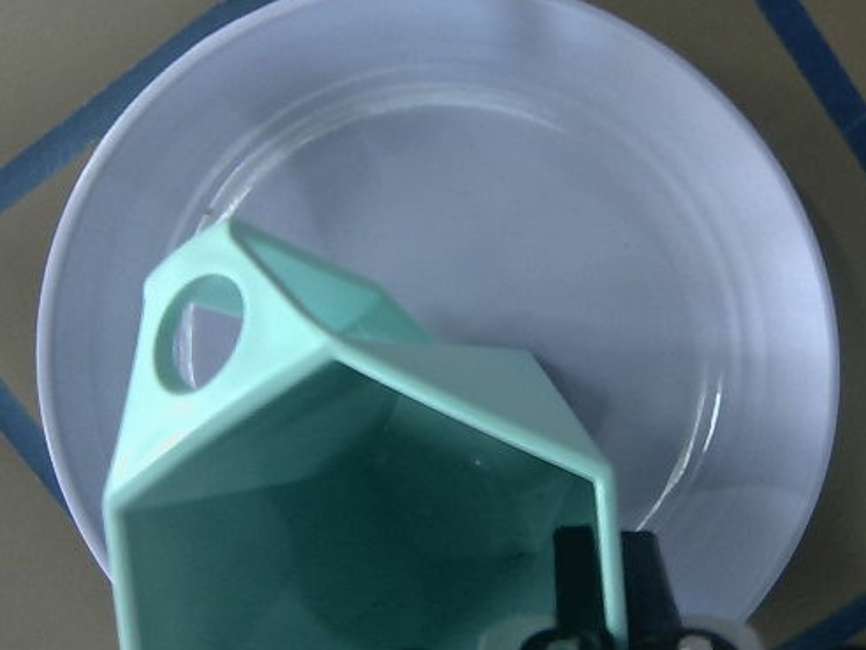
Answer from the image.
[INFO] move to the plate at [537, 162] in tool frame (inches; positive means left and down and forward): +1, -3, +3
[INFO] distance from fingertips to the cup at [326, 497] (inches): 4
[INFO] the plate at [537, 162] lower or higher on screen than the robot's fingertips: higher
